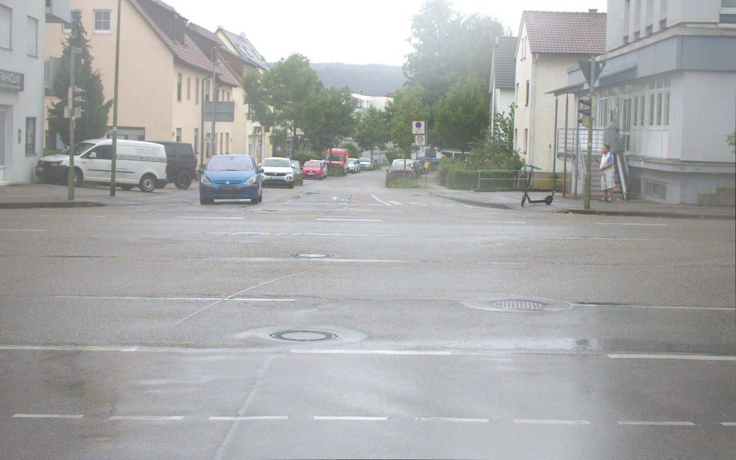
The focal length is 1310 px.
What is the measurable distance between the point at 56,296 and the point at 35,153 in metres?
30.1

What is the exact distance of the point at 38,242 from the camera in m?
22.8

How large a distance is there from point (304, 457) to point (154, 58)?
59600mm

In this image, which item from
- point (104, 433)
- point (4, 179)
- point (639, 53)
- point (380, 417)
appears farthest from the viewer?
point (639, 53)

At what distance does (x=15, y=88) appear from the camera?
41896mm

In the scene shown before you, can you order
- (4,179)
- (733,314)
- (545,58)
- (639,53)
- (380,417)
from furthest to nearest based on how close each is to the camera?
(545,58) > (639,53) > (4,179) > (733,314) > (380,417)

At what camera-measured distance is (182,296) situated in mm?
16127

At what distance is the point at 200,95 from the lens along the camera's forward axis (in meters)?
72.0

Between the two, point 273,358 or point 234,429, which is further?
point 273,358

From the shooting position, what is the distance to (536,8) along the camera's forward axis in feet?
255

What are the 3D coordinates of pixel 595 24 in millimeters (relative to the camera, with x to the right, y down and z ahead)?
(13396, -11634, 76460)

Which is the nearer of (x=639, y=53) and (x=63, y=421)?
(x=63, y=421)

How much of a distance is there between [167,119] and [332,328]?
5322cm

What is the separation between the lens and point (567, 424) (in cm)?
904

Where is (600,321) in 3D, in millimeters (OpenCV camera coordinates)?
(2624, 1073, 14703)

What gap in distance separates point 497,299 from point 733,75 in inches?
906

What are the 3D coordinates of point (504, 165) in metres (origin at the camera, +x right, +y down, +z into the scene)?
(7.99, -3.40, 75.53)

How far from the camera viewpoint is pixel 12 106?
1678 inches

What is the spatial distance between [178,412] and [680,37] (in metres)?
31.1

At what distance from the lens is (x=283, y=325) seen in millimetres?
14148

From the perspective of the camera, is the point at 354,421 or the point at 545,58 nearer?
the point at 354,421

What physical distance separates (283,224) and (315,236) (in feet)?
7.75

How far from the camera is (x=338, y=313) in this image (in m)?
15.1
